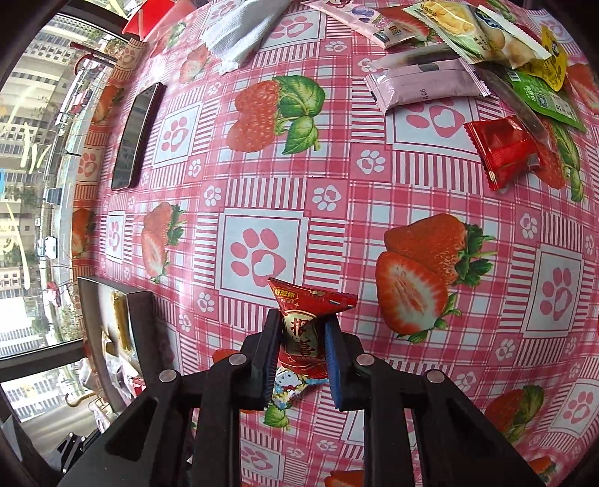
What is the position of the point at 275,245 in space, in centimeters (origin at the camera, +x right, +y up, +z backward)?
(-2.0, 0.8, -17.6)

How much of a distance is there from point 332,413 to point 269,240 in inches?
6.23

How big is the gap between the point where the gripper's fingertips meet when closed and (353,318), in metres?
0.047

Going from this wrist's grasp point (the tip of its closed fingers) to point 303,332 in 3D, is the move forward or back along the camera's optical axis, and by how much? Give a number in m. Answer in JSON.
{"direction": "back", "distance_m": 0.033}

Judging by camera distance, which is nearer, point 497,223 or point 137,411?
point 137,411

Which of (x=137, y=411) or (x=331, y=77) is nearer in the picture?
(x=137, y=411)

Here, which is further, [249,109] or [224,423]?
[249,109]

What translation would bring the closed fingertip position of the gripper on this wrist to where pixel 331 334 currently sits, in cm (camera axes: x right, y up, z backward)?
(1.1, 0.4, 3.9)

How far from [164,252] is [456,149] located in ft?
0.938

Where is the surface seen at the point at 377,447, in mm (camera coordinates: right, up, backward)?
(17, -44, -38)

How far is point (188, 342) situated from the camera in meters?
0.215

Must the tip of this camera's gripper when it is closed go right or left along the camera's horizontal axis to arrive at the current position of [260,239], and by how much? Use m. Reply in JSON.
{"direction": "left", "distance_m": 0.034}

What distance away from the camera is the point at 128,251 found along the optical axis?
0.248m

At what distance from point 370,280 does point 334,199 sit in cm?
6.2

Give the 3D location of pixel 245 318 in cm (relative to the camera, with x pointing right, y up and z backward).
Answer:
(-4.8, -5.4, -18.9)

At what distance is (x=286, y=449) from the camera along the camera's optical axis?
0.185 metres

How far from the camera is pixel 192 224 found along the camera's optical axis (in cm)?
20.3

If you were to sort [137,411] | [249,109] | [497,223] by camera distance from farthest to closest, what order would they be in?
[249,109], [497,223], [137,411]

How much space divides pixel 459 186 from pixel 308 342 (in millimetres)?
142

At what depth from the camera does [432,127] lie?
0.132m

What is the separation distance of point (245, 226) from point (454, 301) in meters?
0.170

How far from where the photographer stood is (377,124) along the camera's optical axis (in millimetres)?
146

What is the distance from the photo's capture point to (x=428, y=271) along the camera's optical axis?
141 mm

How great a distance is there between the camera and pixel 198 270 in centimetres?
20.3

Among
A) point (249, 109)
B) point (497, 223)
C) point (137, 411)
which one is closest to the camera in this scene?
point (137, 411)

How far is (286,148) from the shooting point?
0.555ft

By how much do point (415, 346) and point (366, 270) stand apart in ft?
0.225
